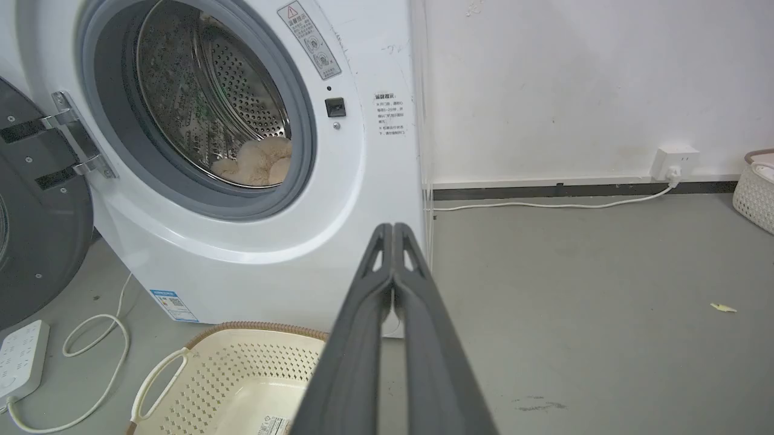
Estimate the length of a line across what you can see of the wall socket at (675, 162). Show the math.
Actual size ≈ 11.4 cm
Edge pixels: (653, 162), (698, 162)
Size in the image = 698 − 653 = 45 px
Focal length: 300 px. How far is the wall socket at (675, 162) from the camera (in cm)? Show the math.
Distance = focal length × actual size ÷ size in the image = 300 × 11.4 ÷ 45 = 76.0 cm
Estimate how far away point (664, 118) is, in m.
0.757
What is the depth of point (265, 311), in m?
0.604
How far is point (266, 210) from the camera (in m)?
0.468
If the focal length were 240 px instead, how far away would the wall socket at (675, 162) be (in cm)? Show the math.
Distance = focal length × actual size ÷ size in the image = 240 × 11.4 ÷ 45 = 60.8 cm
